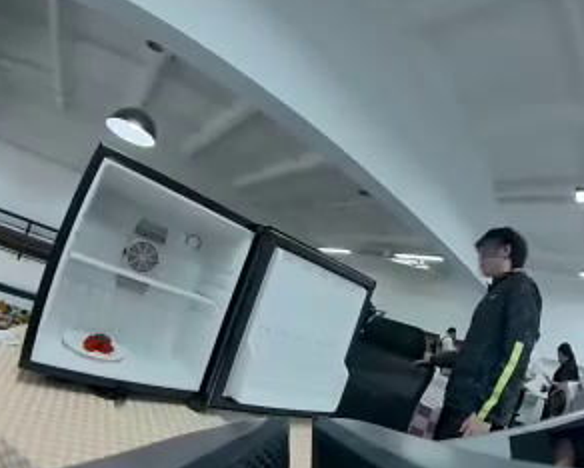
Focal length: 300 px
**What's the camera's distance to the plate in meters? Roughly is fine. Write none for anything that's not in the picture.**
0.6 m

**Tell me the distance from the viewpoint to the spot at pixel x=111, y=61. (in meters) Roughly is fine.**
3.3 m

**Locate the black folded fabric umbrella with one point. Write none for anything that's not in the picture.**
none

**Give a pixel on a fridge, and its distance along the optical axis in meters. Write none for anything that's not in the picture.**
x=149, y=283, 0.7 m

